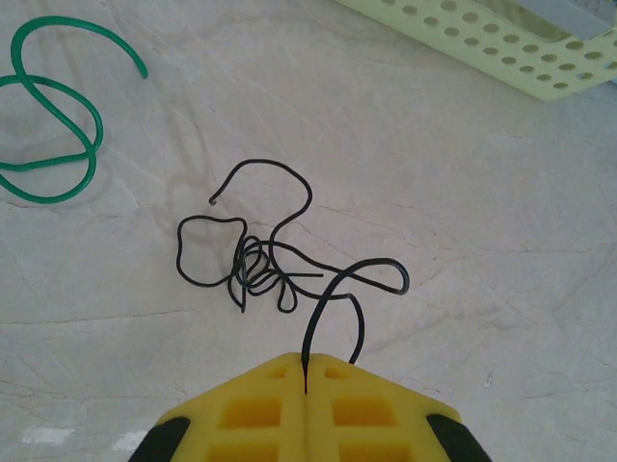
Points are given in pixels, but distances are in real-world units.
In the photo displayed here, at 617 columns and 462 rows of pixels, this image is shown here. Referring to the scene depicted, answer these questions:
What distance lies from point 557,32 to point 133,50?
0.715 feet

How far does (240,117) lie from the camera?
0.203 m

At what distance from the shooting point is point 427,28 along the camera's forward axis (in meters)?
0.223

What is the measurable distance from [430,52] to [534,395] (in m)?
0.239

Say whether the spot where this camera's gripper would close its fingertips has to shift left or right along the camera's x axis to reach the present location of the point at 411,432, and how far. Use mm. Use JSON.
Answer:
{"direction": "right", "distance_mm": 16}

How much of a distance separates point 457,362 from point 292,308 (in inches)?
4.49

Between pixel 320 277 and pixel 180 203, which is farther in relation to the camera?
pixel 320 277

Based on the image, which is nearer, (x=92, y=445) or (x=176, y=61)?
(x=92, y=445)

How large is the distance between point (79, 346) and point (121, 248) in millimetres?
49

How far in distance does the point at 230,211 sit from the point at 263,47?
9.4 cm

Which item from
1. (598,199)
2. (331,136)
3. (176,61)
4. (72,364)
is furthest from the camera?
(598,199)

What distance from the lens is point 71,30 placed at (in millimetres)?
181

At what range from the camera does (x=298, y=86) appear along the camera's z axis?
0.703 feet

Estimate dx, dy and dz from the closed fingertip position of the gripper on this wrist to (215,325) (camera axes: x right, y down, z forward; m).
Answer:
(-0.045, 0.013, 0.100)

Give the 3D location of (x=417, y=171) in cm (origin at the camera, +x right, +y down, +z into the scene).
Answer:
(7.1, -3.8, 23.5)

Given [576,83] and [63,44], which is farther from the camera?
[576,83]

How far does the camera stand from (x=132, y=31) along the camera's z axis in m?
0.189

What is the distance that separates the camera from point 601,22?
176 millimetres

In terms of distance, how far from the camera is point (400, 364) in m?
0.224

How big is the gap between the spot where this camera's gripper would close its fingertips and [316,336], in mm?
119

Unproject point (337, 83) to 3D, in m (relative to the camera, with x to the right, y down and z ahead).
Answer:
(0.021, -0.088, 0.222)

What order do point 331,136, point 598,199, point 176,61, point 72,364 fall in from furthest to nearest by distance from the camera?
point 598,199 > point 331,136 > point 176,61 > point 72,364

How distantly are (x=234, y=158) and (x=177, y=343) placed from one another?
0.324ft

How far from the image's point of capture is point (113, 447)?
17.5cm

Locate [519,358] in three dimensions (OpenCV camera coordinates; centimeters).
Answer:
(14.4, 8.5, 25.1)

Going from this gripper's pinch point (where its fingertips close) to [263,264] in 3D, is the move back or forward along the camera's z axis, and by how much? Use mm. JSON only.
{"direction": "forward", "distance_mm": 110}

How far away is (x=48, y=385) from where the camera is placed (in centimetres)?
16.9
